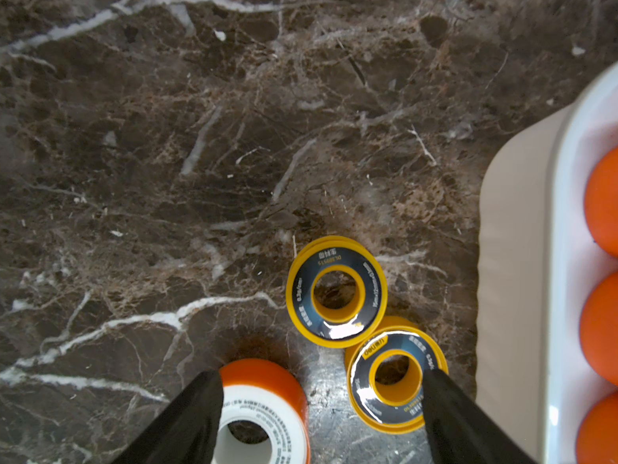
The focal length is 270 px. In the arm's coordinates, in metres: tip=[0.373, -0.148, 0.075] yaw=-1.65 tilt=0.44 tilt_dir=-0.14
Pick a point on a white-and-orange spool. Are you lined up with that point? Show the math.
White-and-orange spool: pixel (262, 406)
Where the gripper would land: (317, 328)
Error right in the image: about -0.029 m
Error up in the image: about -0.035 m
Image right, in the arm's axes = (cos(yaw), sin(yaw)) = (cos(-1.65), sin(-1.65)) = (-0.079, -0.997)
Image up, in the arm's axes = (-sin(yaw), cos(yaw)) = (0.997, -0.079)
Move = error right * image right + error up * image up = -0.029 * (-0.079, -0.997) + (-0.035) * (0.997, -0.079) = (-0.033, 0.032) m
Target = tip + move = (0.373, -0.148) + (-0.033, 0.032) = (0.340, -0.116) m
Distance to move = sqrt((-0.033)^2 + 0.032^2) = 0.046 m
Lined up (within 0.02 m)? 0.046 >= 0.02, so no
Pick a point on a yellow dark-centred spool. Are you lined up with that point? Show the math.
Yellow dark-centred spool: pixel (394, 376)
Where the gripper would land: (317, 328)
Error right in the image: about 0.047 m
Error up in the image: about -0.035 m
Image right, in the arm's axes = (cos(yaw), sin(yaw)) = (cos(-1.65), sin(-1.65)) = (-0.079, -0.997)
Image up, in the arm's axes = (-sin(yaw), cos(yaw)) = (0.997, -0.079)
Move = error right * image right + error up * image up = 0.047 * (-0.079, -0.997) + (-0.035) * (0.997, -0.079) = (-0.039, -0.044) m
Target = tip + move = (0.373, -0.148) + (-0.039, -0.044) = (0.334, -0.192) m
Distance to move = sqrt((-0.039)^2 + (-0.044)^2) = 0.059 m
Lined up (within 0.02 m)? 0.059 >= 0.02, so no
